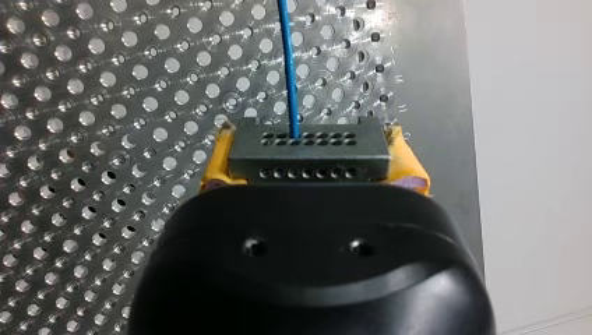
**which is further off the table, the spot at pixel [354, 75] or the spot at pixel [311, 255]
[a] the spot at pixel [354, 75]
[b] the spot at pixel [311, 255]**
[b] the spot at pixel [311, 255]

